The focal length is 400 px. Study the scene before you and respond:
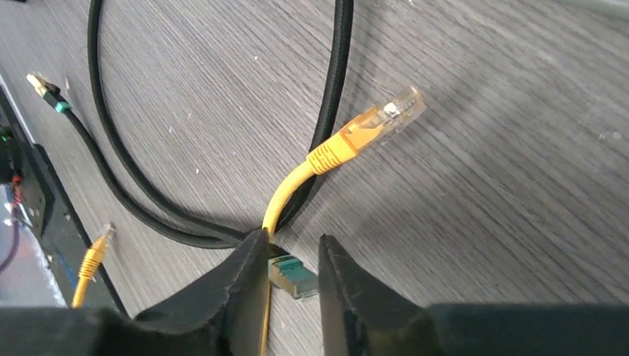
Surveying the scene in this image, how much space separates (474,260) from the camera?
0.442 ft

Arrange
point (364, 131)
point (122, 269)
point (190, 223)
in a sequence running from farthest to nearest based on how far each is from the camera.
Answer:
point (122, 269)
point (190, 223)
point (364, 131)

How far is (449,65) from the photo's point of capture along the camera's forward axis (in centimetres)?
13.2

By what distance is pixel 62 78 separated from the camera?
1.118 ft

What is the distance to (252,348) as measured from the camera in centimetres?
10.6

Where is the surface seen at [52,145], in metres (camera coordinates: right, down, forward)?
(-0.259, -0.032, 0.381)

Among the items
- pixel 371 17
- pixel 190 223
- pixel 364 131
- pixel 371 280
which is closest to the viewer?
pixel 371 280

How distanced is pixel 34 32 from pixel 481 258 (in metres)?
0.434

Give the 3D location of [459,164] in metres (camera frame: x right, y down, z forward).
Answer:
(0.048, -0.004, 0.134)

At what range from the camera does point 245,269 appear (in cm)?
10.1

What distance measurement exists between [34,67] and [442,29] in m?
0.412

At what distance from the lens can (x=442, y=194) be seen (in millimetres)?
139

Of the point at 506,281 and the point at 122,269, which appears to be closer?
the point at 506,281

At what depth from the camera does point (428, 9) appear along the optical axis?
0.135m

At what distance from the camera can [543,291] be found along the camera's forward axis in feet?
0.402

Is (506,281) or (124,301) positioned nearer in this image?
(506,281)

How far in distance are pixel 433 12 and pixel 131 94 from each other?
0.689ft

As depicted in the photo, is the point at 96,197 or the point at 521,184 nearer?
the point at 521,184

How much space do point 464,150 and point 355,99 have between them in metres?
0.046

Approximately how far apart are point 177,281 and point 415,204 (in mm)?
183

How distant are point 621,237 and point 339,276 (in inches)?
3.06

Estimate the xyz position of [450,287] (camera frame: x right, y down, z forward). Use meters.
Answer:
(0.048, 0.039, 0.141)

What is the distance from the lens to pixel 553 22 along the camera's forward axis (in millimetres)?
113
